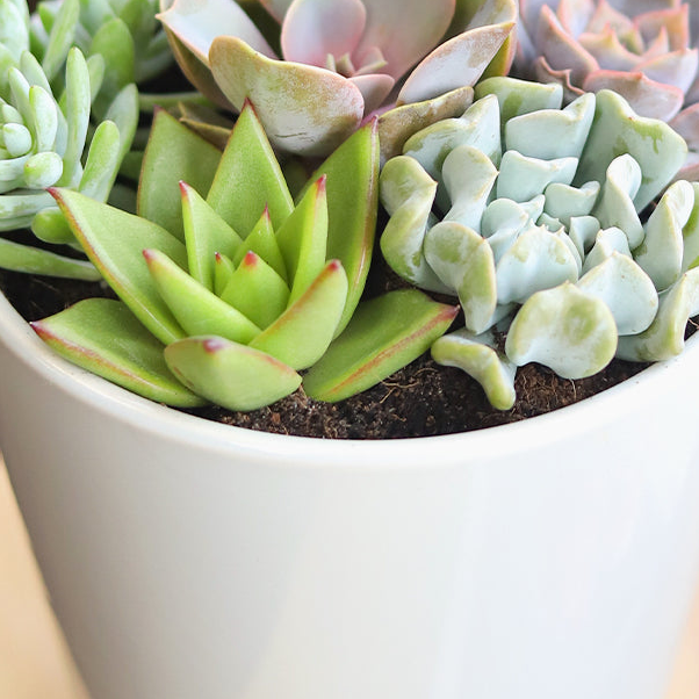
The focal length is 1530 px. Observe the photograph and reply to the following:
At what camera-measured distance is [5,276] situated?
0.42 m

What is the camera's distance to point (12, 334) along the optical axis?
0.37 metres

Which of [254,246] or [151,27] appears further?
[151,27]

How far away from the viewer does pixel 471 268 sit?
350 mm

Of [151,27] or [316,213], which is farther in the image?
[151,27]

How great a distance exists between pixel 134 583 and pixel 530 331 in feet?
0.41

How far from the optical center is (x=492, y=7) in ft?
1.27

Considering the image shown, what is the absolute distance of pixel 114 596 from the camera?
0.40 metres

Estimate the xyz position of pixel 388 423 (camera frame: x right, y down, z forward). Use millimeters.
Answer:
(10, 18, 376)

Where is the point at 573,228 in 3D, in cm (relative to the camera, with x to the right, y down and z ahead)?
(5, -3, 36)

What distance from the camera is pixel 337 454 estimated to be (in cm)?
34

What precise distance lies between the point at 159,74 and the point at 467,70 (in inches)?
5.2

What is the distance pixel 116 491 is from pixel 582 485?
4.4 inches

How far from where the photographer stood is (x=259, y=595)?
37 centimetres

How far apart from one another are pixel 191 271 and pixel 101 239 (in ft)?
0.07

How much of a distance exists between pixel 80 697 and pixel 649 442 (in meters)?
0.22

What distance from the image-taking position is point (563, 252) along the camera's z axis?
35 centimetres

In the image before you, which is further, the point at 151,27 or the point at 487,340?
the point at 151,27

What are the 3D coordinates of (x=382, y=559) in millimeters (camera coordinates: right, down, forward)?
(8, 49, 359)

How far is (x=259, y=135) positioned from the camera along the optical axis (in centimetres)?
38
